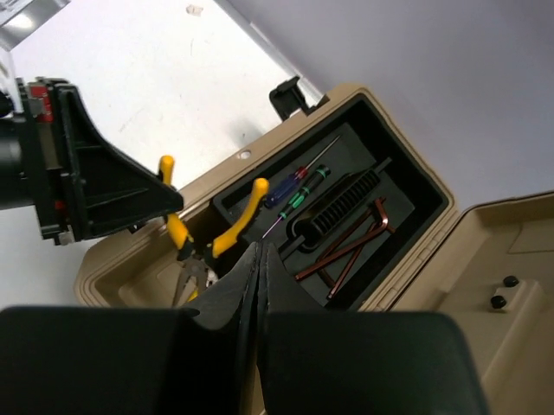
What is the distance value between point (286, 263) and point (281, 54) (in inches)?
18.38

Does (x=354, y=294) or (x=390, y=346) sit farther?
(x=354, y=294)

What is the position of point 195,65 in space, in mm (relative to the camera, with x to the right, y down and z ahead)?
(-147, -264, 603)

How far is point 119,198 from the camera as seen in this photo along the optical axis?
24.6cm

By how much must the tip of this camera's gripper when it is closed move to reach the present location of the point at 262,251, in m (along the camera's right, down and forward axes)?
(0.001, -0.002, -0.018)

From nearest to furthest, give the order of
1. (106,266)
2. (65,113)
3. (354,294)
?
(65,113)
(106,266)
(354,294)

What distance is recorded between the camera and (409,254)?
437 mm

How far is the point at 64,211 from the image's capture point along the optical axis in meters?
0.223

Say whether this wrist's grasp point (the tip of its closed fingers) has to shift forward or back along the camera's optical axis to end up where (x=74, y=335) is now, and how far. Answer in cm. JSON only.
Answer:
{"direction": "back", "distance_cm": 11.7}

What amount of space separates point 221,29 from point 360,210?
17.45 inches

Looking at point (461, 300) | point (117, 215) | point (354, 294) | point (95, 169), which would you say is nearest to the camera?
point (95, 169)

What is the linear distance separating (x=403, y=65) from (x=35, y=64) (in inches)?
22.67

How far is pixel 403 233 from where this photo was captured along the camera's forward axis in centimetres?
47.0

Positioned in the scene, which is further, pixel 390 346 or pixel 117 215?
pixel 117 215

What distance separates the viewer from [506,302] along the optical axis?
305 millimetres

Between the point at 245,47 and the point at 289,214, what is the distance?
1.276 feet

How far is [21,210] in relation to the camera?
45.3 centimetres

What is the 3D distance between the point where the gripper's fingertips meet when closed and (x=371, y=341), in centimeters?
11.9

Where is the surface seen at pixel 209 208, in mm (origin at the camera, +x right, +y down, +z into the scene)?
(-77, -4, 381)

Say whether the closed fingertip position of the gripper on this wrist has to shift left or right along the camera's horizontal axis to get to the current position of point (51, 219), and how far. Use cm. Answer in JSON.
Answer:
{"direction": "left", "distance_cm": 13.4}

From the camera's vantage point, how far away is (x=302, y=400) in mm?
29

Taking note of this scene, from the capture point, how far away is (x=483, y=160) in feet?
1.884

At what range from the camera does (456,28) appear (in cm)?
46.5

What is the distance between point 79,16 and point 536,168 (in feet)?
2.546

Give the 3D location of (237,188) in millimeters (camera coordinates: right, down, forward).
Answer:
(-45, -27, 383)

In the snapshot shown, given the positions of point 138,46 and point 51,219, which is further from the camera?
point 138,46

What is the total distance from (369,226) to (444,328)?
0.464 metres
